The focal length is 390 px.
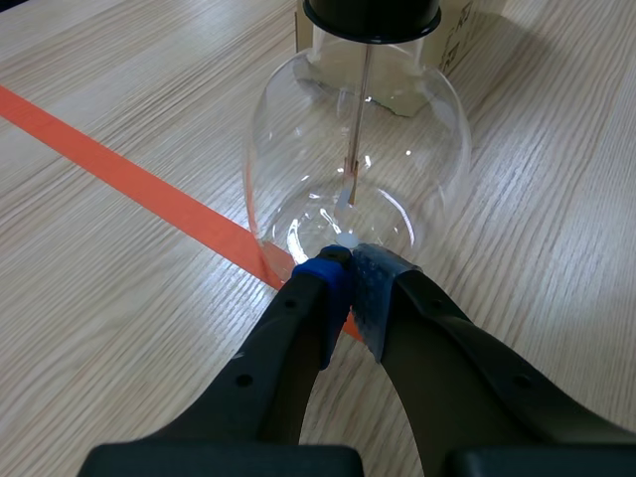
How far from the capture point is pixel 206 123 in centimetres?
25.4

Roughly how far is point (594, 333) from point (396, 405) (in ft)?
0.332

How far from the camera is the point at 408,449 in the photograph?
15.2cm

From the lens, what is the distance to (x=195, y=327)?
0.178 m

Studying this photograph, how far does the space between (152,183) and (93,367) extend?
106 millimetres

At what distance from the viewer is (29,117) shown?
254 millimetres

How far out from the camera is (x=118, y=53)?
0.978 feet

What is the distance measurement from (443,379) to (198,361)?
122mm

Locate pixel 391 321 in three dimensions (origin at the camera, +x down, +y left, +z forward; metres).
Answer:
(0.020, -0.019, 0.105)

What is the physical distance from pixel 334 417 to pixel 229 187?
13.6cm

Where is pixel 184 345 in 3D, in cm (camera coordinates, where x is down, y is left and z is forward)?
(4.4, 6.1, 17.4)

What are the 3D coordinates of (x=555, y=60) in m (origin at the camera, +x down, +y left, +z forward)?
(-0.146, -0.183, 0.303)

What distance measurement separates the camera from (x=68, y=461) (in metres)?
0.148

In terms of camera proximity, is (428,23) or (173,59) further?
(173,59)

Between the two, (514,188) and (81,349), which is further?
(514,188)

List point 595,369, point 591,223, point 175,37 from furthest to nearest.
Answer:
point 175,37, point 591,223, point 595,369

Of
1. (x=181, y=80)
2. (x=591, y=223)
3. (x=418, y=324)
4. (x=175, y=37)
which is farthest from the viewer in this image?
(x=175, y=37)

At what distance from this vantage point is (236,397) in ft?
0.204

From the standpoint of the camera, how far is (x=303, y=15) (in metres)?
0.258

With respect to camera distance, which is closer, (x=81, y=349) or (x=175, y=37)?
(x=81, y=349)

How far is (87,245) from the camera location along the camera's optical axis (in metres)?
0.201

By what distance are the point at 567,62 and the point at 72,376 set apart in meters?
0.384

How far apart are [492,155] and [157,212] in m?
0.202
